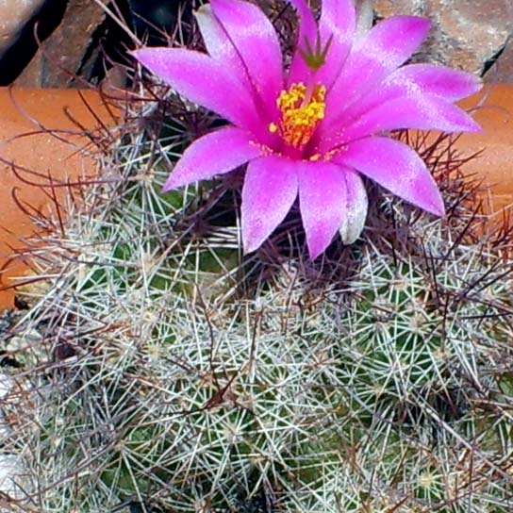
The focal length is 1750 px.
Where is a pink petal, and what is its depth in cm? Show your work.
Pixel: (401, 121)
Edges: (322, 132), (465, 111)
Apparent size = sqrt((465 - 322)**2 + (132 - 111)**2) = 145 px
True size ~ 1.7 cm
Distance = focal length * true size / apparent size = 1750 * 1.7 / 145 = 20.5 cm
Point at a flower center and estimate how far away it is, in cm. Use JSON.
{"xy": [299, 113], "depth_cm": 20.0}
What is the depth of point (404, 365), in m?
0.205
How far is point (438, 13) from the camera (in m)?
0.317
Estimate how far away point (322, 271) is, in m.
0.203
